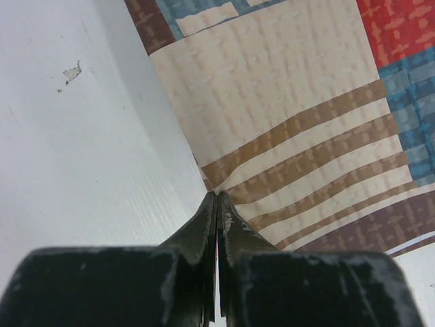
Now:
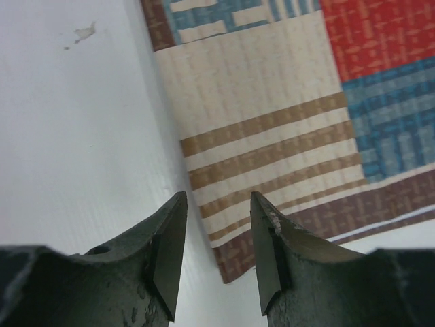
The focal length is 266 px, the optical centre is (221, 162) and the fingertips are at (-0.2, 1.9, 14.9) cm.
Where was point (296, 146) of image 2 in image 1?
[330, 151]
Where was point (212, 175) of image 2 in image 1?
[237, 199]
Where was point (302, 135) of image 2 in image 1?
[335, 138]
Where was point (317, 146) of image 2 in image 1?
[353, 149]
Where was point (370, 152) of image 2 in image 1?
[418, 149]
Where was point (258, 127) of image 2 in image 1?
[285, 133]
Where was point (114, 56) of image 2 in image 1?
[103, 92]
